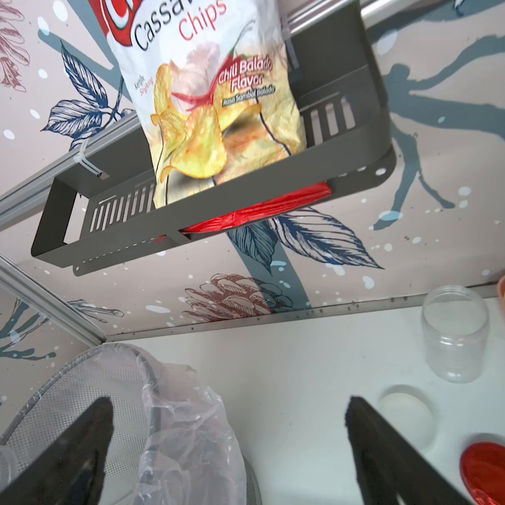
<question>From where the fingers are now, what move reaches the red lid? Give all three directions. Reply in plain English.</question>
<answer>Should be 11.3 inches right, 9.8 inches down and 4.2 inches forward.</answer>
